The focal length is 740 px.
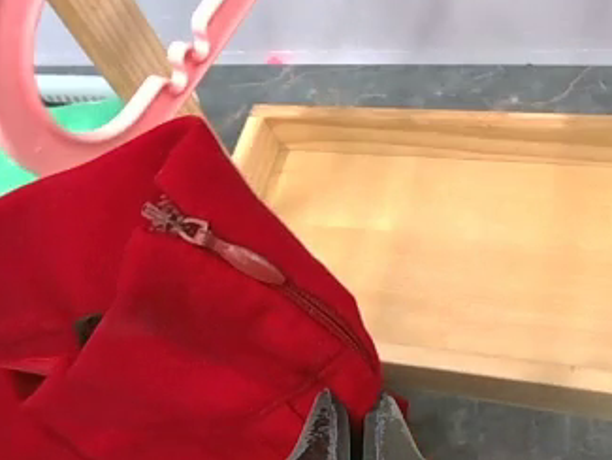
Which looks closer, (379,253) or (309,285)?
(309,285)

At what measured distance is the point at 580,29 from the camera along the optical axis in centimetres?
66.8

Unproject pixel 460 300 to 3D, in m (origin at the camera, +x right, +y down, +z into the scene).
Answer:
(0.124, 0.056, 0.580)

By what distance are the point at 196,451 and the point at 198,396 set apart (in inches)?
0.77

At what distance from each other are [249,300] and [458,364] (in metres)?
0.38

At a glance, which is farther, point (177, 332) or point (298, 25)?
point (298, 25)

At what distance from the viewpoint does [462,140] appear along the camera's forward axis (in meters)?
0.64

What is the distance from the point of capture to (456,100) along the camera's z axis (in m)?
0.71

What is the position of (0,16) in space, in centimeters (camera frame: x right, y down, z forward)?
(-7.4, -5.2, 19.2)

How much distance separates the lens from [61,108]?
69.4cm

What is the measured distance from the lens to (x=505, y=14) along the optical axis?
683 mm

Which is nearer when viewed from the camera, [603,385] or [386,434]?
[386,434]

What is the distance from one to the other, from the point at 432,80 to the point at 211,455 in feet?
1.98

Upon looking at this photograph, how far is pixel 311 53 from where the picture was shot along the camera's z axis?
80.2 centimetres

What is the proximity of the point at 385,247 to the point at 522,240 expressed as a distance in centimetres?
11.6

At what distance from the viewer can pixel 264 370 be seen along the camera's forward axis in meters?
0.16

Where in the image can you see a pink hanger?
[12,83]

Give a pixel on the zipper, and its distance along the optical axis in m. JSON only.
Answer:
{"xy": [213, 240], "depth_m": 0.149}

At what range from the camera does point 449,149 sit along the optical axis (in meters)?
0.65
